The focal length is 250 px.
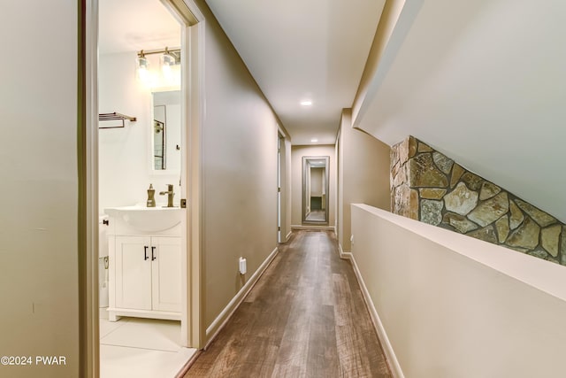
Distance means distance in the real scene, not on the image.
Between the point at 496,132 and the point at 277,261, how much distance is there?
3142 millimetres

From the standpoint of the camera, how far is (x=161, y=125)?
8.21ft

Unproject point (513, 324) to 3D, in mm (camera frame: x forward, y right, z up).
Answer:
(546, 512, -300)

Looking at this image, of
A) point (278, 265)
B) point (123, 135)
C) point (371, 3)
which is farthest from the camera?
point (278, 265)

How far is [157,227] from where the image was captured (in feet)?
6.43

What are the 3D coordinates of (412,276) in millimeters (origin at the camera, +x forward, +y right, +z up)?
(1194, 629, -425)

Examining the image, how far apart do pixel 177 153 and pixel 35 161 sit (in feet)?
5.99

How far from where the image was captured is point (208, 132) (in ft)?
5.82

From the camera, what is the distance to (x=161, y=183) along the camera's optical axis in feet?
8.00

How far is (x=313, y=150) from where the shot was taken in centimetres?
705

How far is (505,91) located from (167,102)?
8.71 ft

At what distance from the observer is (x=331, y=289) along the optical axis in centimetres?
275

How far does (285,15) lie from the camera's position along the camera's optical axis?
1.81m

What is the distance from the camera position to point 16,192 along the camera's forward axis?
2.18 ft

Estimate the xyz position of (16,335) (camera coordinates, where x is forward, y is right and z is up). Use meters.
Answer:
(0.66, -0.72, -0.39)

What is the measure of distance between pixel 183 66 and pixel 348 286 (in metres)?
2.70

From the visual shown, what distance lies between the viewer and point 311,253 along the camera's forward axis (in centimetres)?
438

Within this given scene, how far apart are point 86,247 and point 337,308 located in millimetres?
2087

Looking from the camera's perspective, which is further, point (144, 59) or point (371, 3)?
point (144, 59)

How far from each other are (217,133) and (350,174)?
2.51 metres

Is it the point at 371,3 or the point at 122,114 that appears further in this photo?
the point at 122,114

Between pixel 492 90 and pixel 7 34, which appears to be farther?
pixel 492 90

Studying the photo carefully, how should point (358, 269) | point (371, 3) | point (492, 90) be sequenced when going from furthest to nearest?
point (358, 269), point (371, 3), point (492, 90)
